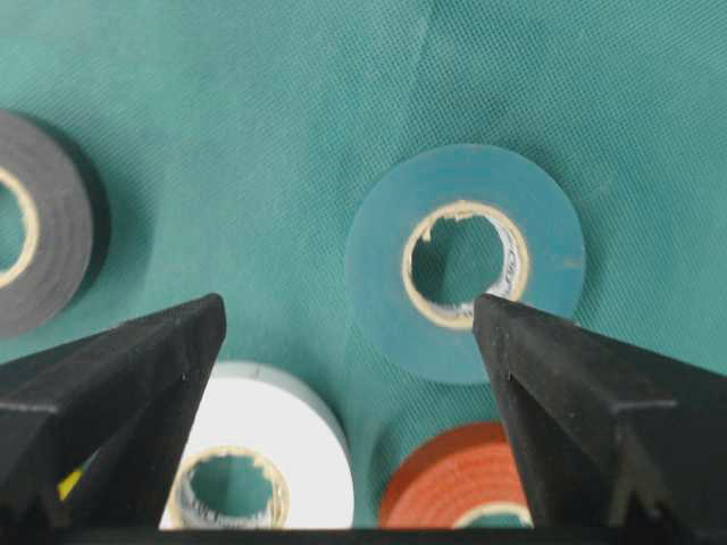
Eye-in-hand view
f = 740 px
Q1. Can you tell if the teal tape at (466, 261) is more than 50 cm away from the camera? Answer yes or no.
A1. no

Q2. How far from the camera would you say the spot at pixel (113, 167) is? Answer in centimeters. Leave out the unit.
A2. 22.5

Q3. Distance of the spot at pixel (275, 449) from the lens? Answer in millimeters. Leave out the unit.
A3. 224

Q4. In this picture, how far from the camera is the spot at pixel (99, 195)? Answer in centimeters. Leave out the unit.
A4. 22.0

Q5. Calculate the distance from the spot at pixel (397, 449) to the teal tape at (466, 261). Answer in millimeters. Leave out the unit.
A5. 67

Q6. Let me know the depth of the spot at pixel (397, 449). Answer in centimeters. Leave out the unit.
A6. 24.5

